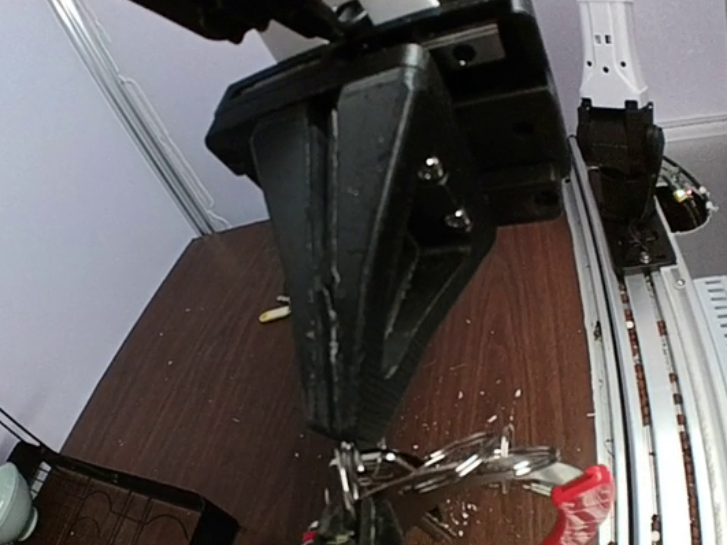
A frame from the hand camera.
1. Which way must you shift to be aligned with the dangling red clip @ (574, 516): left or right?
Right.
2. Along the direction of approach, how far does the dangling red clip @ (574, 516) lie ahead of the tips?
Roughly 5 mm.
